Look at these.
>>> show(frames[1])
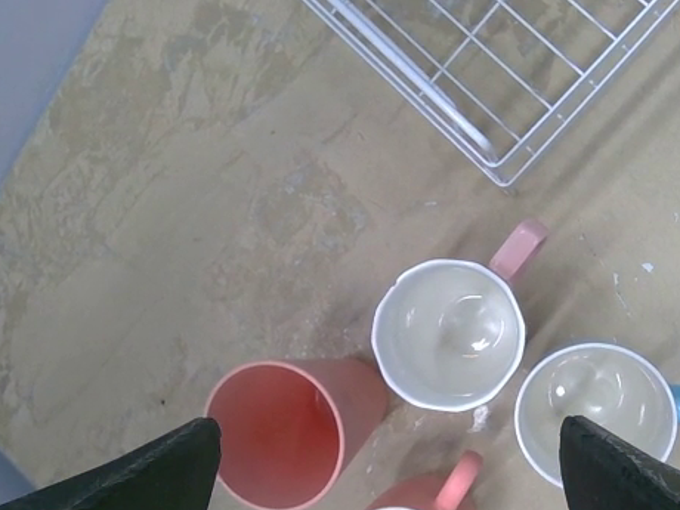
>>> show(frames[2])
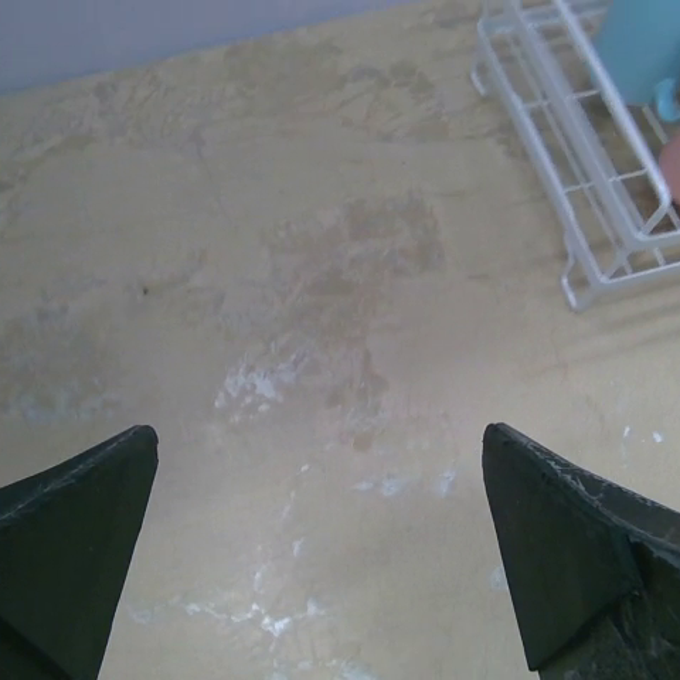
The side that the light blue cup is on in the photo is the right.
